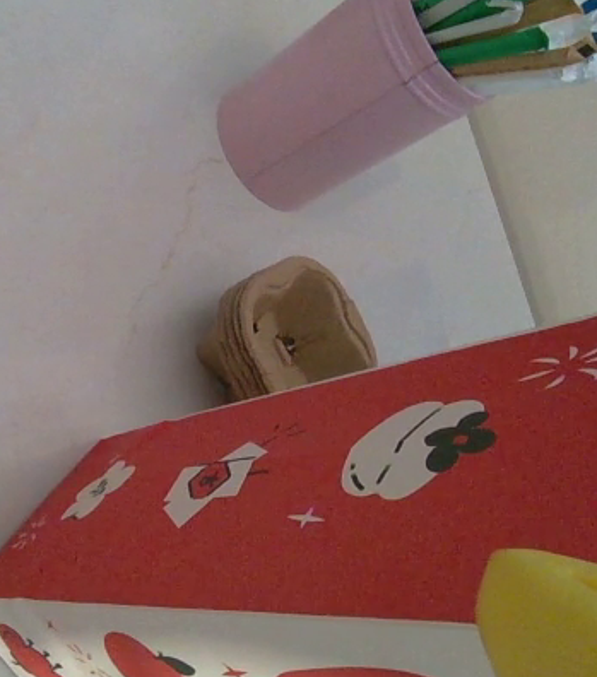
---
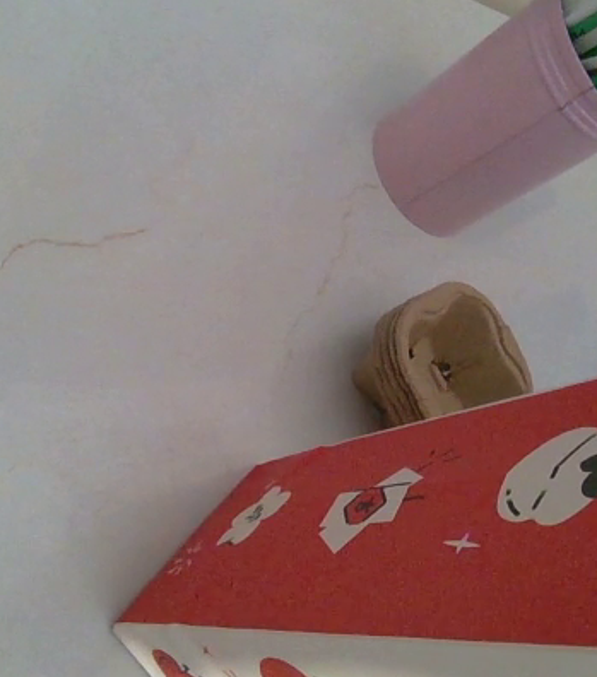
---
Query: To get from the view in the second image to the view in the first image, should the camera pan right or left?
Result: right
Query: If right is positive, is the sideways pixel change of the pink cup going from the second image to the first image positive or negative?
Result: negative
